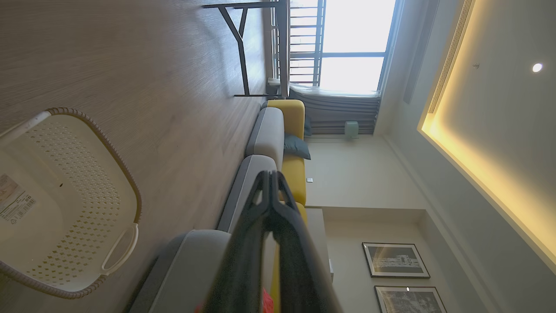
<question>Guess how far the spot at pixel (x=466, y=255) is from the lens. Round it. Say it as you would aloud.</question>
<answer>two hundred fifteen centimetres</answer>
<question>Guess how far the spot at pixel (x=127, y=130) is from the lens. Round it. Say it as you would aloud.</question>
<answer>sixty-four centimetres</answer>
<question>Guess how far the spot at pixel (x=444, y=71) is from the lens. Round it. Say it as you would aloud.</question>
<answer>two hundred forty-eight centimetres</answer>
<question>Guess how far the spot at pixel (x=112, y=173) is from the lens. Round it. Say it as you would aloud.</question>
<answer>forty-five centimetres</answer>
